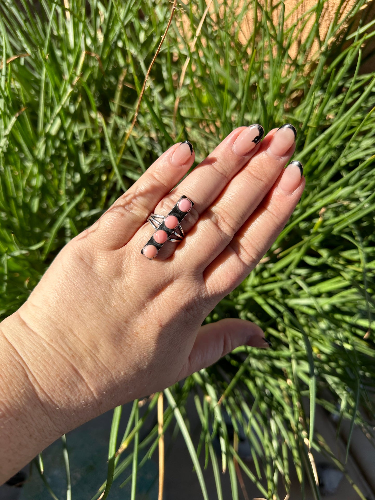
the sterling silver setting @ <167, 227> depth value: 20.5 centimeters
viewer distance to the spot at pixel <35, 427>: 19.6 centimeters
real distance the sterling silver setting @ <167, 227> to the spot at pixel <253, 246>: 4.3 centimeters
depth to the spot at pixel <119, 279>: 21.3 centimeters
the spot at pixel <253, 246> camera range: 21.6 centimeters
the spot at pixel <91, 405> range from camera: 20.7 centimeters
